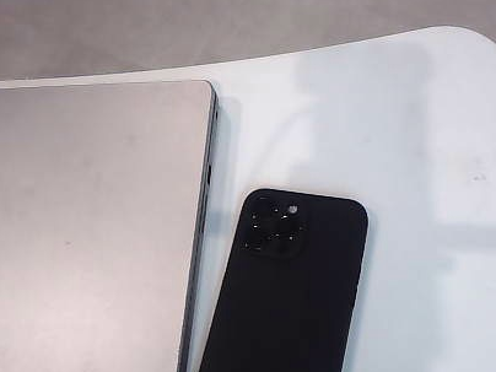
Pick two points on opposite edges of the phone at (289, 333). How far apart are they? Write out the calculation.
Physical size ~ 7.6 cm
Endpoints: (214, 316), (345, 346)
Size in pixels = sqrt((345 - 214)**2 + (346 - 316)**2) = 134 px
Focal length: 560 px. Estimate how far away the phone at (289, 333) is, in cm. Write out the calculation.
Distance from the camera = focal length * physical size / size in pixels = 560 * 7.6 / 134 = 31.8 cm
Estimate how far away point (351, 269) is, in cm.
32.2
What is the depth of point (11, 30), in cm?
140.3
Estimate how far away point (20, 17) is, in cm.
141.1
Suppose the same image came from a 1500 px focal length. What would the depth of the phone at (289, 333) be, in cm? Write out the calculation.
Distance from the camera = focal length * physical size / size in pixels = 1500 * 7.6 / 134 = 85.1 cm
